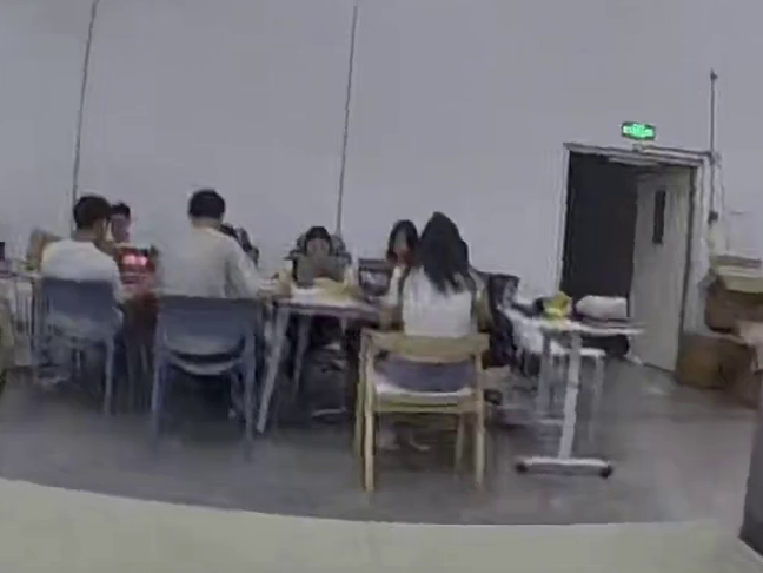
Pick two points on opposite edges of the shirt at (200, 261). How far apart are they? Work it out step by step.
Physical span ~ 46.2 cm
Opposite edges: (158, 261), (249, 261)
Apparent span = 249 - 158 = 91 px
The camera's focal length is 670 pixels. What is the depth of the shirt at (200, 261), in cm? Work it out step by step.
Depth = focal length * physical span / apparent span = 670 * 46.2 / 91 = 340.2 cm
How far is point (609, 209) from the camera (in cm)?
703.1
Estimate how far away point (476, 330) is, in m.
3.031
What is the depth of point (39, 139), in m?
5.954
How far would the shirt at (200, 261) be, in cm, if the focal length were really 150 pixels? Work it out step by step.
Depth = focal length * physical span / apparent span = 150 * 46.2 / 91 = 76.2 cm
